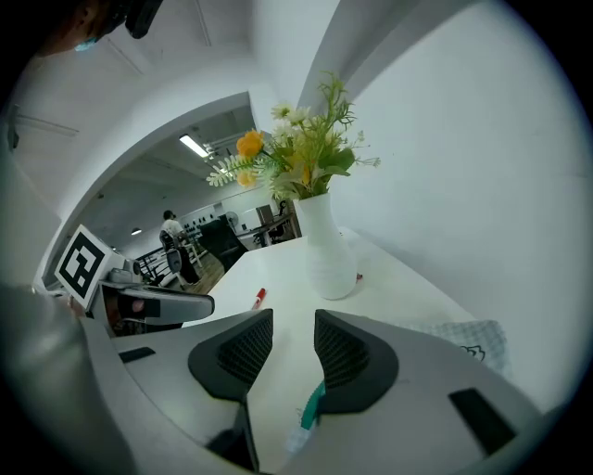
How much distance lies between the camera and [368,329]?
0.07m

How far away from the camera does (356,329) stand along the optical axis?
6.8 centimetres

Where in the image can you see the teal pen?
(311,411)

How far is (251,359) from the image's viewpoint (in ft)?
0.23

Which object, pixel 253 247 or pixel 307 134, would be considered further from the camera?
pixel 253 247

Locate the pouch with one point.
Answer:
(470,339)

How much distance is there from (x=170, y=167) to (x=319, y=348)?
479.0 cm

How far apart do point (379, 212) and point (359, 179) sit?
7.90 inches

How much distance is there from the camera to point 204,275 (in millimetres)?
3103

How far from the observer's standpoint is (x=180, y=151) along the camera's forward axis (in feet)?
8.19

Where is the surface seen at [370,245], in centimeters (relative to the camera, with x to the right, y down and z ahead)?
(26.2, 1.6, 43.8)

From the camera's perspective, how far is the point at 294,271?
0.43m

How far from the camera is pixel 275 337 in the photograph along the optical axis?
0.708 feet

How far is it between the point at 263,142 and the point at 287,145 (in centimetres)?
3.2

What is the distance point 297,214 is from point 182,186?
4705mm

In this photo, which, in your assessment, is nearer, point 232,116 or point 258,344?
point 258,344

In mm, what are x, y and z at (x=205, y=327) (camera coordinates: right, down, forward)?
(-47, 47, 61)

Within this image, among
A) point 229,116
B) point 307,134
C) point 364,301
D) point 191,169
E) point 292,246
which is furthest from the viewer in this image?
point 191,169

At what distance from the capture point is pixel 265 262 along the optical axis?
58.7 centimetres
